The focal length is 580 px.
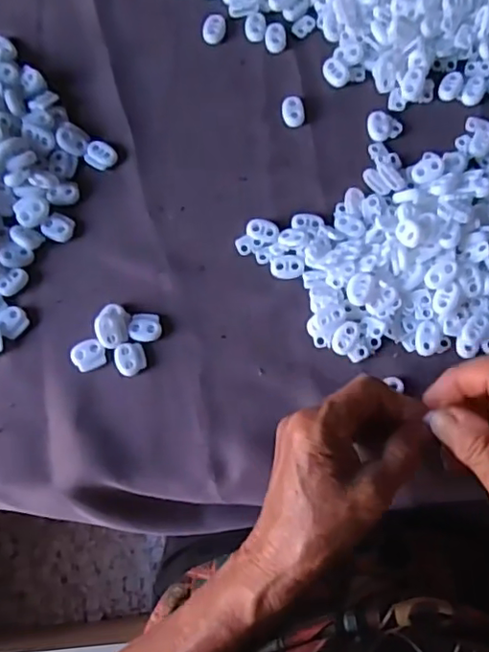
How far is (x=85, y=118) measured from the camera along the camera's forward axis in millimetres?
464

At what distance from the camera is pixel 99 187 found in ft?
1.461

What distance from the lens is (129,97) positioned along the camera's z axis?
0.469 meters

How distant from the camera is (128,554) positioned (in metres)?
0.820

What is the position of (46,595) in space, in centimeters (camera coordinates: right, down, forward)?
(-28.9, 39.4, 81.1)

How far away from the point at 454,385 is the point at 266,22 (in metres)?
0.330

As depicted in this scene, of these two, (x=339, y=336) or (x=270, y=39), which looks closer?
(x=339, y=336)

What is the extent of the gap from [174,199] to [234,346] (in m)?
0.117

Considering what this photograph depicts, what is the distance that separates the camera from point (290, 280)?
0.403m

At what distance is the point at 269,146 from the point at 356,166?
0.064 meters

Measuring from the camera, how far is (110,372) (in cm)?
39.0

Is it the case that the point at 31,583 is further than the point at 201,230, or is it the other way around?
the point at 31,583

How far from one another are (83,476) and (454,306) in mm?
260

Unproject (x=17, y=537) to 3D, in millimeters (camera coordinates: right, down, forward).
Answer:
(-343, 322, 862)

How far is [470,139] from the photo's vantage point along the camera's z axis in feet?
1.425

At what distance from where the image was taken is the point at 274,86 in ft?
1.534

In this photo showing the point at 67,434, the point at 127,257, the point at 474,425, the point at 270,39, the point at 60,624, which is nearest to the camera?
the point at 474,425

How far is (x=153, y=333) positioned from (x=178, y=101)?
0.180 meters

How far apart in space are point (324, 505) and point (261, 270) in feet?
0.624

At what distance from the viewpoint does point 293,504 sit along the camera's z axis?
269 mm

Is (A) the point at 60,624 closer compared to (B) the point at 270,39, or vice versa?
(B) the point at 270,39

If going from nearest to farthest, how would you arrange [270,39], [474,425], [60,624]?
1. [474,425]
2. [270,39]
3. [60,624]

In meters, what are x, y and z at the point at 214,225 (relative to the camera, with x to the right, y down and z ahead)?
(-0.020, -0.065, 0.426)
